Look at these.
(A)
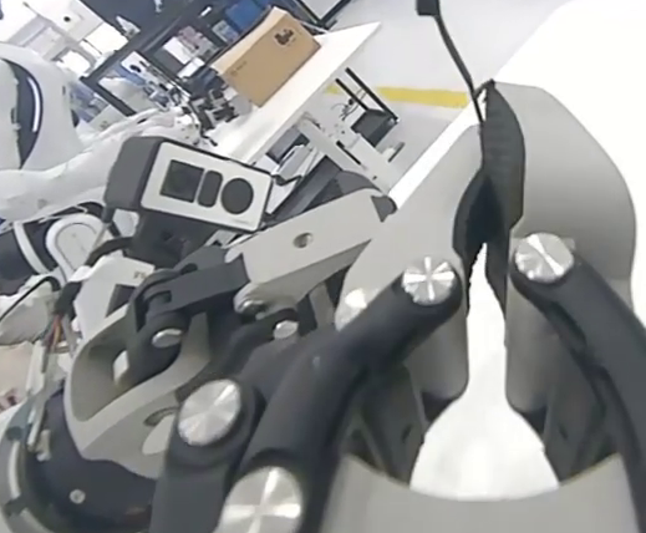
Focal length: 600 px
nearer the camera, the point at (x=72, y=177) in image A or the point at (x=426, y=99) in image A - the point at (x=72, y=177) in image A
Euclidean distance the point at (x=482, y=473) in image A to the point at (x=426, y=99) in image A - 219.9 cm
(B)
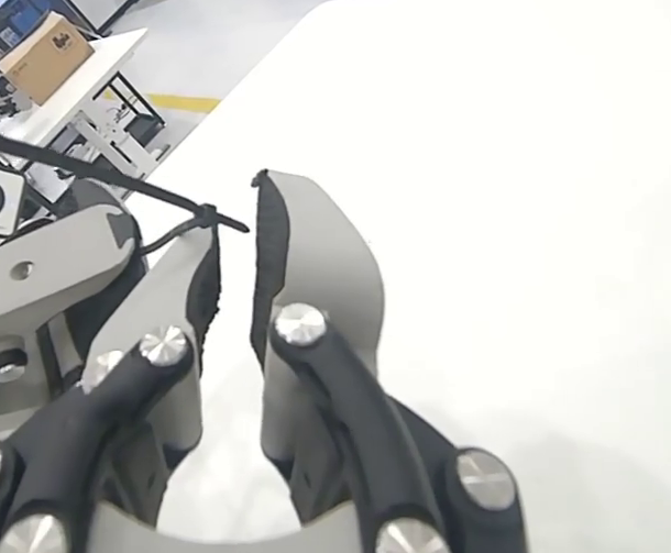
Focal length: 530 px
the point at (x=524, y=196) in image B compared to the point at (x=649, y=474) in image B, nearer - the point at (x=649, y=474) in image B
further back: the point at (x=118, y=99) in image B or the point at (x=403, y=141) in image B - the point at (x=118, y=99) in image B
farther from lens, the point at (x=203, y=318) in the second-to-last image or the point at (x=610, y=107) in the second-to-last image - the point at (x=610, y=107) in the second-to-last image
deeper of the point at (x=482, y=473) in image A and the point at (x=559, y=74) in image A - the point at (x=559, y=74) in image A
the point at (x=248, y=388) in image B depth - 33.0 cm
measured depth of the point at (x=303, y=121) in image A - 165.6 cm
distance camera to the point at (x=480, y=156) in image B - 34.9 cm
